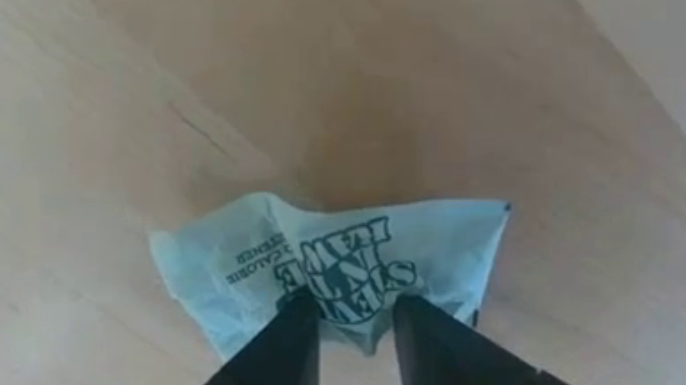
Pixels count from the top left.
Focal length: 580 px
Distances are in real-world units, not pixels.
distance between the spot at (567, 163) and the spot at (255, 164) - 4.7 cm
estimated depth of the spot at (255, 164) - 8.7 cm
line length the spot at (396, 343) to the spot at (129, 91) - 5.4 cm
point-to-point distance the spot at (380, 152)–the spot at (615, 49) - 3.4 cm
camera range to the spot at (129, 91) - 8.1 cm
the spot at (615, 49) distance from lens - 8.3 cm
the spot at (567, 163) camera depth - 9.0 cm
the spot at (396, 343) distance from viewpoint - 8.7 cm
